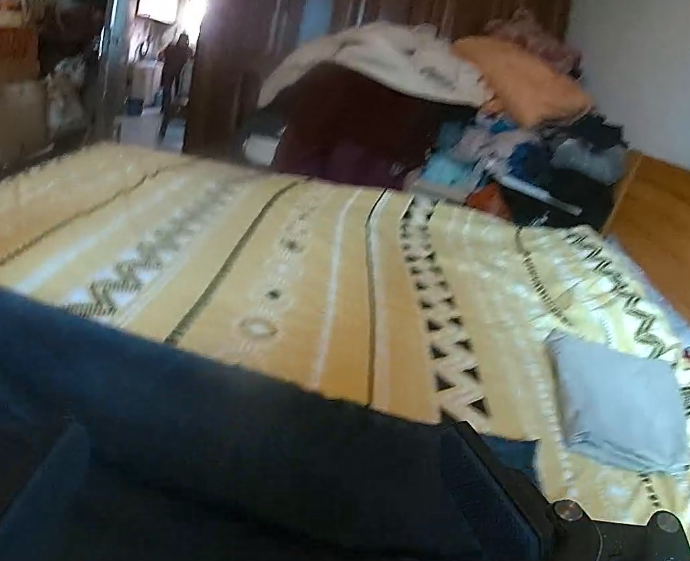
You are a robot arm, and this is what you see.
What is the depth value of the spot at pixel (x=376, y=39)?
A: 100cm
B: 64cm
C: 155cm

C

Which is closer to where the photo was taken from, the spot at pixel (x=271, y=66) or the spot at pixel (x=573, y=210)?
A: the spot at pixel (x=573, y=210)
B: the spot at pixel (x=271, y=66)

A

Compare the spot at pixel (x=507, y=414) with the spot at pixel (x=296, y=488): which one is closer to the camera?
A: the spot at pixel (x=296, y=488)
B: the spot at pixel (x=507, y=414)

A

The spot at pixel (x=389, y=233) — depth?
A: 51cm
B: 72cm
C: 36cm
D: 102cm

D

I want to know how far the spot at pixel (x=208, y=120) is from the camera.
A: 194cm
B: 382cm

A

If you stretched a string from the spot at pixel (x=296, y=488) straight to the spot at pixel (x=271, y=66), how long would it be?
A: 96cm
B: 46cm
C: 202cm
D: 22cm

C

